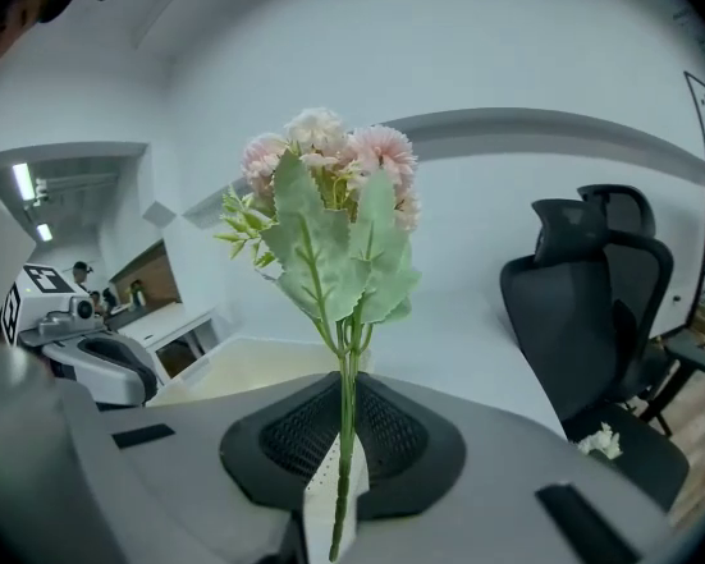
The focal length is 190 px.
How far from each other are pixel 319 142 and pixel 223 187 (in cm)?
122.1

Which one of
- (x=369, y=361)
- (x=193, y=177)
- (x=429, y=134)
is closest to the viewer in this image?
(x=369, y=361)

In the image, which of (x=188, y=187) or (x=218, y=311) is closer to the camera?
(x=188, y=187)

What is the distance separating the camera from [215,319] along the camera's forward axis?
1.334 m

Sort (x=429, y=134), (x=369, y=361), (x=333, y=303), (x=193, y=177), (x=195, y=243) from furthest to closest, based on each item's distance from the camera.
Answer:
(x=195, y=243), (x=193, y=177), (x=429, y=134), (x=369, y=361), (x=333, y=303)

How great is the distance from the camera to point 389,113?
618mm

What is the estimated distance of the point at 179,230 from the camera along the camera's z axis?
113.3 cm

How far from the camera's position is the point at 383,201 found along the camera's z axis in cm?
9.6

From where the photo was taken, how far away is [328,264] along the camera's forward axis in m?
0.091

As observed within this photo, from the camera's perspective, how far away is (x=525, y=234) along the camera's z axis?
70.5cm

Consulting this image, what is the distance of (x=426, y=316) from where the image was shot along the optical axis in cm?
65.0

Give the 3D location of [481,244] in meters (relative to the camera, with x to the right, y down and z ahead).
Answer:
(0.599, -0.167, 0.792)

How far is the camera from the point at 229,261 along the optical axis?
50.74 inches

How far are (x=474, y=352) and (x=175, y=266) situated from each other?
200.3cm

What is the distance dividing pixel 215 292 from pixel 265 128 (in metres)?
1.256

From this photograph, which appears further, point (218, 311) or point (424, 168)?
point (218, 311)

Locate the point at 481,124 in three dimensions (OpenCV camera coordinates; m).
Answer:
(0.582, -0.696, 0.616)

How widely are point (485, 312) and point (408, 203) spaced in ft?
2.055

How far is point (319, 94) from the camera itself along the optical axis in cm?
64.9

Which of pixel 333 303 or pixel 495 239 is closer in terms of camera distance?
pixel 333 303

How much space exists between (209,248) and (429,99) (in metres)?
1.707

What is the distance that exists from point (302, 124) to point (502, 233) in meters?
0.971

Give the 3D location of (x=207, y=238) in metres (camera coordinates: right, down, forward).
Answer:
(-1.138, -0.334, 1.289)
